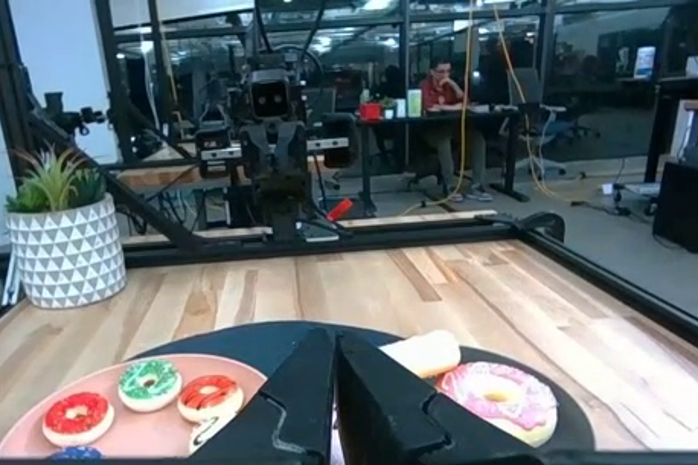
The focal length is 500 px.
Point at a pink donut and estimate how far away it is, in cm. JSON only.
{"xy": [497, 391], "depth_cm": 35.1}
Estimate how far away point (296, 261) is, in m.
0.730
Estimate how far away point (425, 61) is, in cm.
399.1
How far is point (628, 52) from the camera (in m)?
4.153
